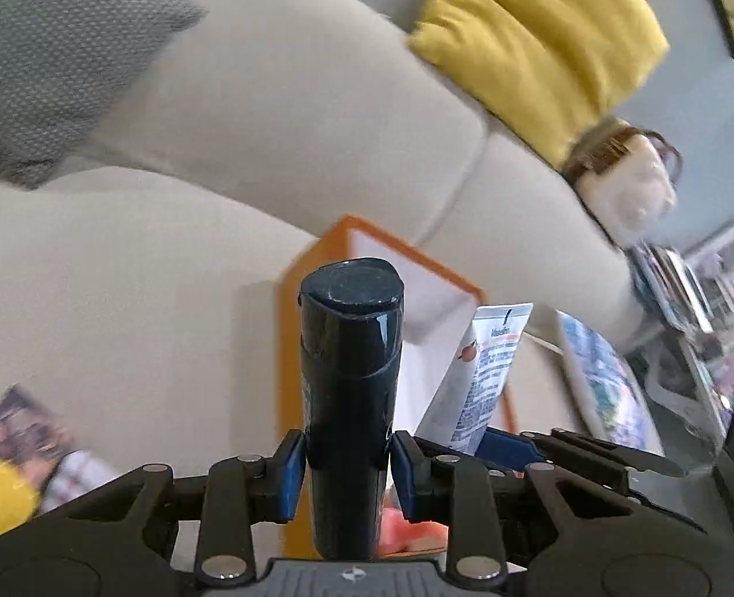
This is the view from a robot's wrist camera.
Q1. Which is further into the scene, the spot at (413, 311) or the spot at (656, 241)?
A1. Of the spot at (413, 311) and the spot at (656, 241), the more distant from the viewpoint is the spot at (656, 241).

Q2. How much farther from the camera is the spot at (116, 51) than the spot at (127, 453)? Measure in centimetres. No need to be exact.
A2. Measured from the camera, the spot at (116, 51) sits behind the spot at (127, 453) by 5 cm.

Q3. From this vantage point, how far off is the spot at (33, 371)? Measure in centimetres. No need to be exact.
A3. Relative to the camera, the spot at (33, 371) sits at a depth of 24 cm.

